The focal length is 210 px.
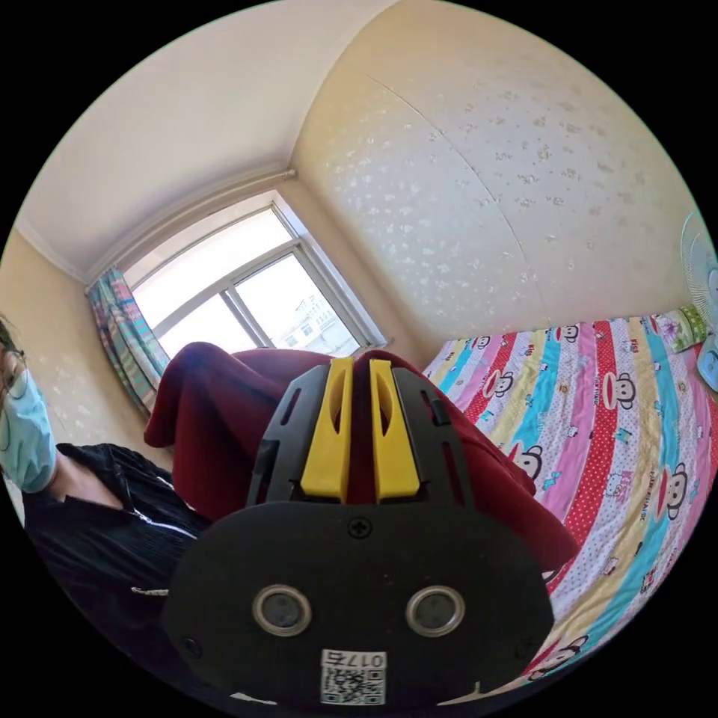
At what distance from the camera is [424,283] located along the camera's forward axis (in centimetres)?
155.4

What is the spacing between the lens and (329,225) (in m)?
1.73

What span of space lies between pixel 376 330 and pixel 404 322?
318mm

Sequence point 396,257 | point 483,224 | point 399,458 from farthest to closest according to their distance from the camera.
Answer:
point 396,257 > point 483,224 > point 399,458

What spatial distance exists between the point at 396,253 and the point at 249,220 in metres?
1.57

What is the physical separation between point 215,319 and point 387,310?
1.57 metres

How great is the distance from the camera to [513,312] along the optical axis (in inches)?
45.59

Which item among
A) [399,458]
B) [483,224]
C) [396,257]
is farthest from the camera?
[396,257]

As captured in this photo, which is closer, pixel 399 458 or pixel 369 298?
pixel 399 458

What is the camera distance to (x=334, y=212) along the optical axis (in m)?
1.62

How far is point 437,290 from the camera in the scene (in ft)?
4.96

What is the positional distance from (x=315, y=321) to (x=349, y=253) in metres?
0.72

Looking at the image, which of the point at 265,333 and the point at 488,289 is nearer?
the point at 488,289

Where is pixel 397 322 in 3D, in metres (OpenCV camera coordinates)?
(0.367, -0.430, 2.010)

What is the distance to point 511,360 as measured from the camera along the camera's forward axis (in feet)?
3.31

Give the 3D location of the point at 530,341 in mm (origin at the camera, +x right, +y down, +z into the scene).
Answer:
(1007, -147, 986)

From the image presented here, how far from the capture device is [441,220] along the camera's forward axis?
1.09 metres

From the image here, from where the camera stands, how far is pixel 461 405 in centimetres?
104.3

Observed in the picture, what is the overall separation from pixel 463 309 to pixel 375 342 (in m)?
0.90

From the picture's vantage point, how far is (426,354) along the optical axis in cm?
212.9

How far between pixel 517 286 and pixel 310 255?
1.75 meters

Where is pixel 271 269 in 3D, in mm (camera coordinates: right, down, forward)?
(-845, -916, 1758)

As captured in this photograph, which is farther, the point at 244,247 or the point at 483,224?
the point at 244,247
